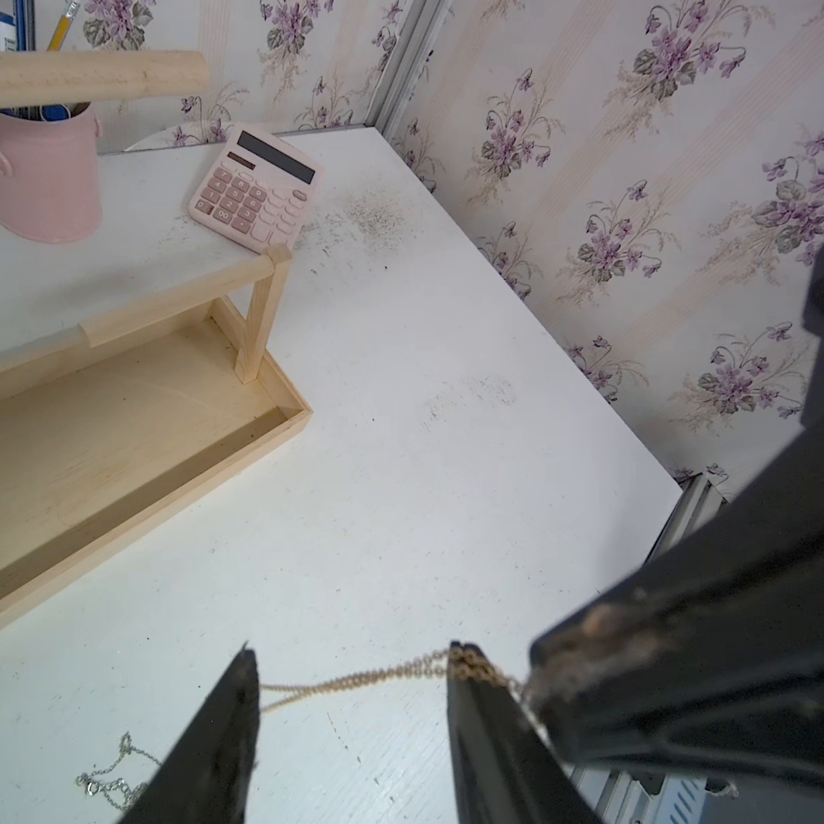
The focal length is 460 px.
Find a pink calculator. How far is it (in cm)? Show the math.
Location: (253, 198)
Edge pixels: (211, 166), (305, 215)
Span in pixels = √((305 − 211)² + (215 − 166)²) = 106 px
Actual span ≈ 11.8 cm
Distance from the camera = focal length × actual span / span in pixels = 460 × 11.8 / 106 = 51.2 cm
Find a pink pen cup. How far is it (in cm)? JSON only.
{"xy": [37, 158], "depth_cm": 36.9}
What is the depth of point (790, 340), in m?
0.55
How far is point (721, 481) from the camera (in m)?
0.67
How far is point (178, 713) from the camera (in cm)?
31.0
